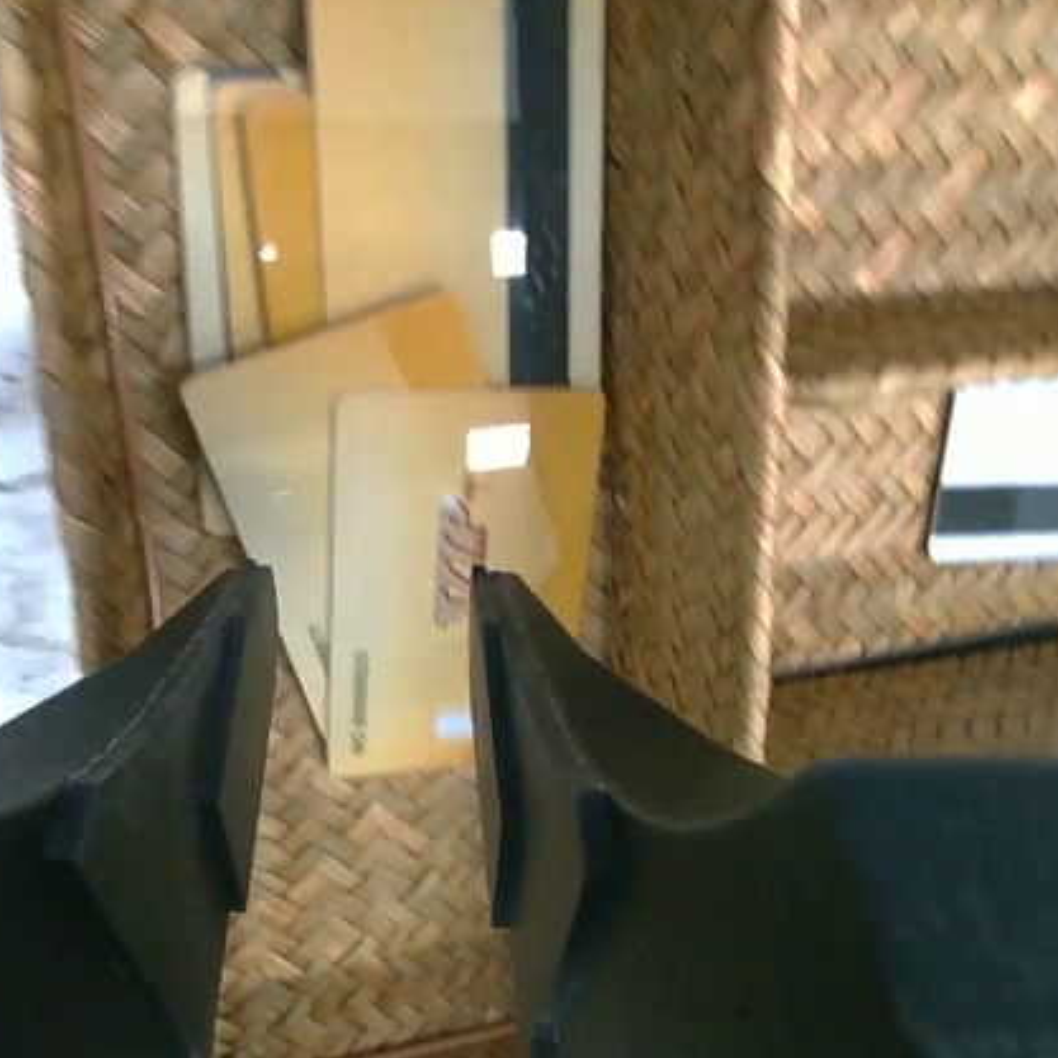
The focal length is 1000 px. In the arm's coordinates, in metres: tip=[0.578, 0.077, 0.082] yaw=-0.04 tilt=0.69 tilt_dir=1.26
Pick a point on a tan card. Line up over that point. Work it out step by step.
Tan card: at (455, 480)
Where the gripper would land: (331, 516)
Gap right in the picture ~ 0.025 m
Gap up in the picture ~ 0.006 m
Picture right, in the arm's axes = (cos(yaw), sin(yaw)) = (cos(-0.04), sin(-0.04)) = (0.999, -0.040)
Picture up, in the arm's axes = (-sin(yaw), cos(yaw)) = (0.040, 0.999)
Move = gap right * picture right + gap up * picture up = 0.025 * (0.999, -0.040) + 0.006 * (0.040, 0.999) = (0.025, 0.005) m
Goal = tip + move = (0.578, 0.077) + (0.025, 0.005) = (0.603, 0.082) m
Length of the move = sqrt(0.025**2 + 0.005**2) = 0.025 m
Lined up already (within 0.02 m)? 0.025 >= 0.02, so no
